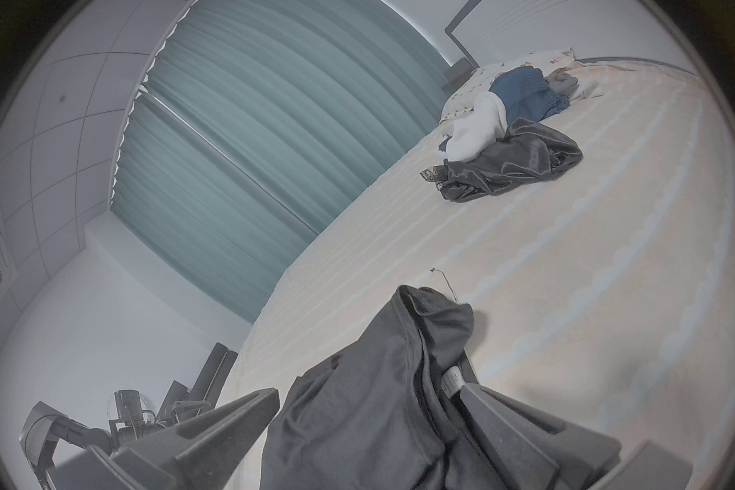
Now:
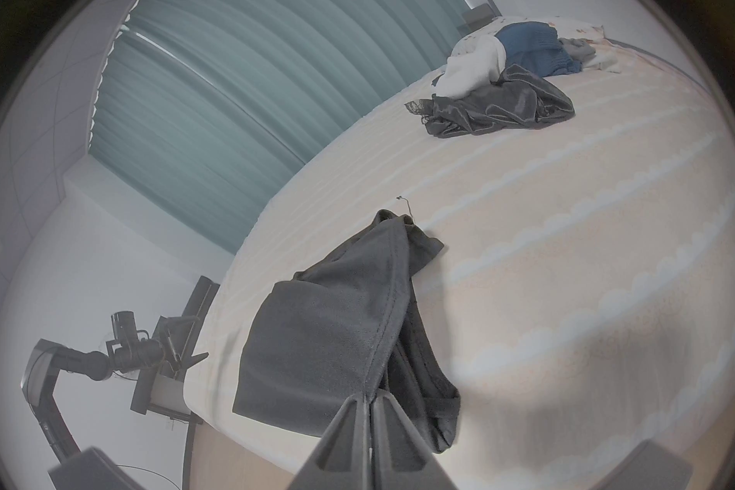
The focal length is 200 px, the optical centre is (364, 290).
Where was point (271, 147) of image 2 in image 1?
[285, 219]
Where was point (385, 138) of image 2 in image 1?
[399, 207]
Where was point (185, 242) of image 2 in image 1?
[202, 308]
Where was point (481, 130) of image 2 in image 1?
[499, 189]
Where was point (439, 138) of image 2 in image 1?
[457, 202]
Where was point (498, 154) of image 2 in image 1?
[525, 213]
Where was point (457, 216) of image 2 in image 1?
[503, 287]
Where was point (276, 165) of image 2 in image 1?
[290, 236]
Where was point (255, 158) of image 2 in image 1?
[270, 230]
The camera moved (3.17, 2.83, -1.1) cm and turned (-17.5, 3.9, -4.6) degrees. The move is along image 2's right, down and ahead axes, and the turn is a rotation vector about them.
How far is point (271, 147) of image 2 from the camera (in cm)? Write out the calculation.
Same point in image 1: (285, 219)
Lens distortion: too large to triangulate
Estimated depth ≈ 132.8 cm
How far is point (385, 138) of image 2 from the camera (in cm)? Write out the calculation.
Same point in image 1: (399, 207)
Lens distortion: too large to triangulate
Estimated depth ≈ 44.0 cm
